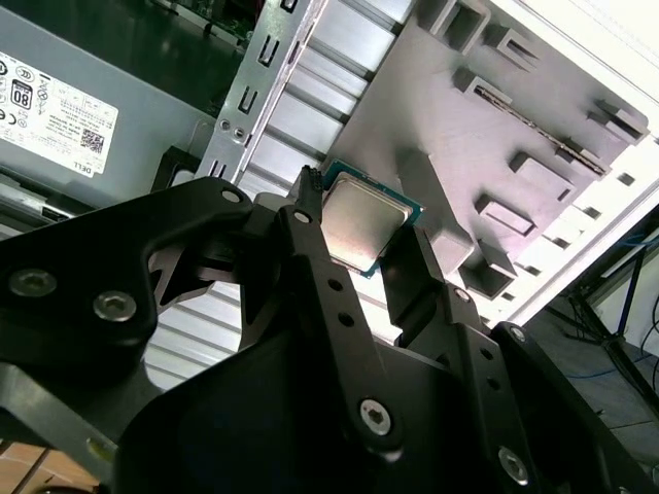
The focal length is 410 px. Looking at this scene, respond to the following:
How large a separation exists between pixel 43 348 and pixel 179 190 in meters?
0.052

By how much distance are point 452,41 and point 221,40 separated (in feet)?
0.566

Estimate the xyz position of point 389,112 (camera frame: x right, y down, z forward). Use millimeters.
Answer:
(51, -109, 338)

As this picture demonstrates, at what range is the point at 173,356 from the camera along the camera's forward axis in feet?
1.680

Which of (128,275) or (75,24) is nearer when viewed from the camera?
(128,275)

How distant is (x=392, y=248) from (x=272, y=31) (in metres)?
0.096

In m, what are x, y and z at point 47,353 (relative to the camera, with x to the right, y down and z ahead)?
(-0.043, 0.017, 0.061)

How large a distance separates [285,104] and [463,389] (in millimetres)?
304

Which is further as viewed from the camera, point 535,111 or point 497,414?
point 535,111

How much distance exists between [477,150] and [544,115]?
2.29 inches

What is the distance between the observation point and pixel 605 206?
1.264 feet

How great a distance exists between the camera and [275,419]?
64mm

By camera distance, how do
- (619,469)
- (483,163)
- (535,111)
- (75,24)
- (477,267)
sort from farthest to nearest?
1. (477,267)
2. (483,163)
3. (535,111)
4. (75,24)
5. (619,469)

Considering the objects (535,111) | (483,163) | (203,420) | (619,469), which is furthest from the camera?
(483,163)

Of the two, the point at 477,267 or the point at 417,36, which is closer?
the point at 417,36

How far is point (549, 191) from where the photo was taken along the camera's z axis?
362mm

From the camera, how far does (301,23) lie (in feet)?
0.510

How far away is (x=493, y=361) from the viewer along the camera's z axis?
0.310ft

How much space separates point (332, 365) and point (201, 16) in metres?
0.308

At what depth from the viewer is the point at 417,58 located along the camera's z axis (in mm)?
314

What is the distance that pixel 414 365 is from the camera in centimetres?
8.8

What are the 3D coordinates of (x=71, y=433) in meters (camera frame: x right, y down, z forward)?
(-0.040, 0.030, 0.063)

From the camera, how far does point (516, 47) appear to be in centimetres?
29.4
